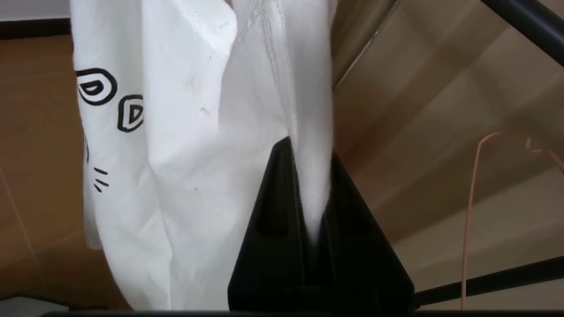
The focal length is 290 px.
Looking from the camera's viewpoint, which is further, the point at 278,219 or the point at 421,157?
the point at 421,157

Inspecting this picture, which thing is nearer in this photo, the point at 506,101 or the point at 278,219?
the point at 278,219

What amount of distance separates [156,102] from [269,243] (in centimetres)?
15.7

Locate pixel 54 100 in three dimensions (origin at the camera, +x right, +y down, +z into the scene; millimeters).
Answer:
(-912, -234, 1118)

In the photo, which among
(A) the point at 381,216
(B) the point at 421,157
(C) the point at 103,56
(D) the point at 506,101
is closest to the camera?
(C) the point at 103,56

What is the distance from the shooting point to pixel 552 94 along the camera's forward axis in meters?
0.43

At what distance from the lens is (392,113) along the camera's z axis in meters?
0.65

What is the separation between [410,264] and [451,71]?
0.53 m

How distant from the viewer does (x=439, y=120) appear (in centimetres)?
57.5

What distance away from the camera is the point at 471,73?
0.50 meters

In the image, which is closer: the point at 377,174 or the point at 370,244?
the point at 370,244

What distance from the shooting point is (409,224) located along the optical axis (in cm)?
73.5

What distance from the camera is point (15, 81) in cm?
108.9

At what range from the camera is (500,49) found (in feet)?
1.51

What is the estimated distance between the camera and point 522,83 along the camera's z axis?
0.46m

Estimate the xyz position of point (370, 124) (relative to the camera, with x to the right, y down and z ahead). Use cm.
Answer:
(21.9, -8.3, 70.1)

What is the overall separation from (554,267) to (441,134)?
1.118ft

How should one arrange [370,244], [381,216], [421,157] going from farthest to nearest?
1. [381,216]
2. [421,157]
3. [370,244]

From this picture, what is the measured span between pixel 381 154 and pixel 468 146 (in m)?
0.20

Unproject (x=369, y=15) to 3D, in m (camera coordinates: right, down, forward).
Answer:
(0.184, -0.299, 0.591)

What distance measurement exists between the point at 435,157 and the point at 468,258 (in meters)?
0.25

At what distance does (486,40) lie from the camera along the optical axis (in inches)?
18.50

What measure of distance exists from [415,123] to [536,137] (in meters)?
0.20
